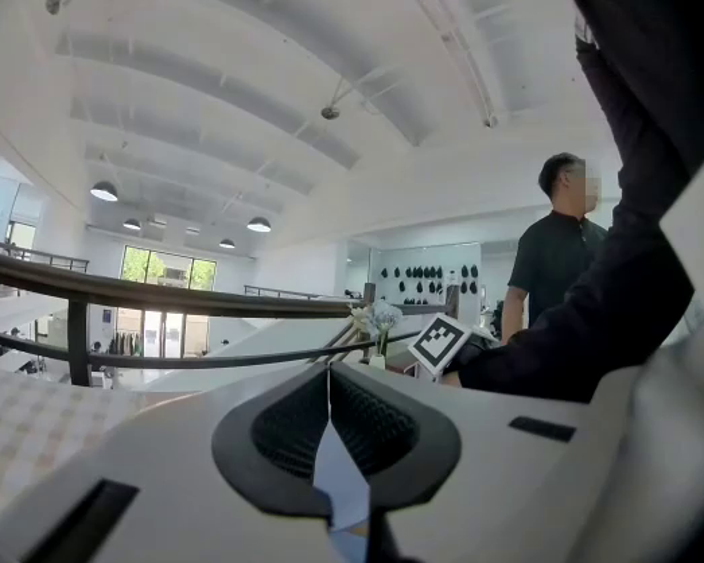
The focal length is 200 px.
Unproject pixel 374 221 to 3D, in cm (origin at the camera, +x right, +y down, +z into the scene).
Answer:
(40.9, -103.5, 344.4)

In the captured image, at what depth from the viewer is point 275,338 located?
226.7 centimetres

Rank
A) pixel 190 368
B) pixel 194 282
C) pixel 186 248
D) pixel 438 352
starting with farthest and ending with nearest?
pixel 194 282 > pixel 186 248 > pixel 190 368 > pixel 438 352

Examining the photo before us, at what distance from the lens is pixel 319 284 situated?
179.27 inches

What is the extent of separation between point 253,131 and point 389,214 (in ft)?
9.283

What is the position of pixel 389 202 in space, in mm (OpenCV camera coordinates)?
(653, -1313, 3268)

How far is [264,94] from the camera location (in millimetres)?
2086

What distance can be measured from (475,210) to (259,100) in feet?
11.478

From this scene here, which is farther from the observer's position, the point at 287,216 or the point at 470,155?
the point at 287,216

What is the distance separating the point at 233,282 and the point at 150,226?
3.286m

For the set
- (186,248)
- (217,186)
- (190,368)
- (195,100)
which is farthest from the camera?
(186,248)

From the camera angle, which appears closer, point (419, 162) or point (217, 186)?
point (419, 162)

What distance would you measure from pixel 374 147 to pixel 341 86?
140.4 cm

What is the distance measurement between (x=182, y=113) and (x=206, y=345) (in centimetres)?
745.0

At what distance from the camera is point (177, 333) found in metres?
5.801

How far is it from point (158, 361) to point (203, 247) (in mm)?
6569

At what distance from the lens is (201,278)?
5990mm

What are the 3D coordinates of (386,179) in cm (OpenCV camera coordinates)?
(64.5, -176.8, 331.7)

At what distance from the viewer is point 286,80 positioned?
1874 millimetres

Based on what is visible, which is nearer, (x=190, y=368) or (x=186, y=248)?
(x=190, y=368)

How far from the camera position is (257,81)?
1835 mm

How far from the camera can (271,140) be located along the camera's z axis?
3.057 meters

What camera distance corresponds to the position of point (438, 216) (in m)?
2.738
